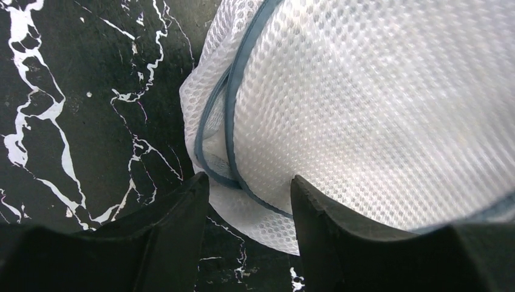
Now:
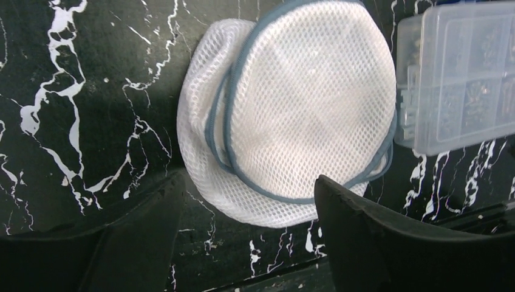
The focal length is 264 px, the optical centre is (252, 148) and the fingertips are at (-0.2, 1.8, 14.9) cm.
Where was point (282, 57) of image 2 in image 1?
[321, 41]
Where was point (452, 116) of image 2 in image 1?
out of view
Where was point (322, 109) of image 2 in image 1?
[406, 117]
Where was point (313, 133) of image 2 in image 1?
[385, 150]
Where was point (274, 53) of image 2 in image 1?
[304, 36]
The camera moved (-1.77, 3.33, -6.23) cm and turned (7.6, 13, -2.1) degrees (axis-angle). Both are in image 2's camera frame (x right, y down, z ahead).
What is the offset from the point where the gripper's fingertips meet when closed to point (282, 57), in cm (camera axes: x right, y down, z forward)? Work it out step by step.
Same point in image 1: (321, 41)
Lens distortion: small
Corrected for the turn = (321, 41) rotated by (-7.6, -13, 2.1) degrees = (261, 84)
Parallax in y = 84 - 57 = 27 px
Pixels from centre = 84 - 148 = -64 px
Depth = (focal length * move down - pixels from centre * move ahead) / parallax = (264 * 3.33 - (-64) * (-6.23)) / 27 = (879.12 - 398.72) / 27 = 480.4 / 27 = 17.8 cm
Right of the camera = (x - centre x) * depth / focal length = (282 - 252) * 17.8 / 264 = 2.0 cm
Down from the camera = (y - centre y) * depth / focal length = (57 - 148) * 17.8 / 264 = -6.1 cm
From the fingertips = (right, down, depth) - fingertips = (2.0, -6.1, 17.8) - (-0.2, 1.8, 14.9) = (2.2, -7.9, 2.9) cm
Between the fingers? no
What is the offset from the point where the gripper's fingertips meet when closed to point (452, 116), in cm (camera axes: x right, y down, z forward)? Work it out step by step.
Same point in image 1: out of view, so can't triangulate
Estimated depth: about 25.2 cm
Right of the camera: about 19.4 cm
Down from the camera: about -3.1 cm
From the fingertips = (right, down, depth) - fingertips = (19.4, -3.1, 25.2) - (-0.2, 1.8, 14.9) = (19.6, -4.9, 10.3) cm
Between the fingers? no
